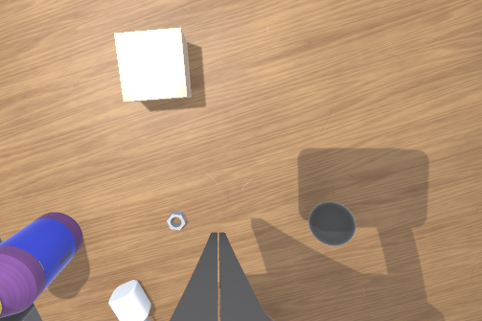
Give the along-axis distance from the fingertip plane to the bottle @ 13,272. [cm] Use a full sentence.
The fingertips would draw even with the bottle @ 13,272 after a forward move of 2.7 cm.

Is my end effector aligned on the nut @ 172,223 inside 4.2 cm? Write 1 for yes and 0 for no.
0

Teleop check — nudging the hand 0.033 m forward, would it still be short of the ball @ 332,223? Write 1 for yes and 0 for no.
1

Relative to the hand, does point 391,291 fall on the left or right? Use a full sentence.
With respect to the fingers, point 391,291 is located on the right.

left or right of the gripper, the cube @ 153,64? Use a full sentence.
Horizontally, the cube @ 153,64 is offset from the gripper to the left.

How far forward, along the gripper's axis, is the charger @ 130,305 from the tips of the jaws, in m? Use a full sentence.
The charger @ 130,305 lies ahead of the gripper tips, along the gripper axis, by 0.084 m.

